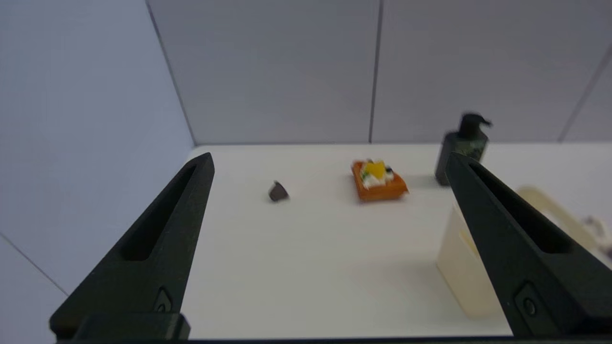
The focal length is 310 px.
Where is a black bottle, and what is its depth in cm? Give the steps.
Pixel: (464, 141)
Edges: (442, 143), (481, 156)
Apparent size = √((481 - 442)² + (156 - 143)²) = 41 px
Real size ≈ 6.7 cm
Depth = focal length × real size / apparent size = 310 × 6.7 / 41 = 50.7 cm
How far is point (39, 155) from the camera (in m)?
0.34
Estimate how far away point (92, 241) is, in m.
0.42
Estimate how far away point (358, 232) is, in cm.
49.0
